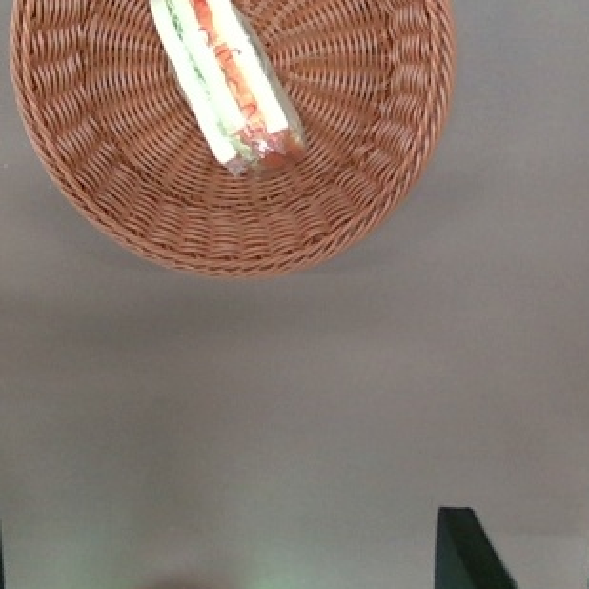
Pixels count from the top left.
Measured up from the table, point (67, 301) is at zero centimetres.
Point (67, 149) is five centimetres above the table.
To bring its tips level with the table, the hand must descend forty-three centimetres.
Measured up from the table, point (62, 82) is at three centimetres.
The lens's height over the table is fifty-six centimetres.
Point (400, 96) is three centimetres above the table.
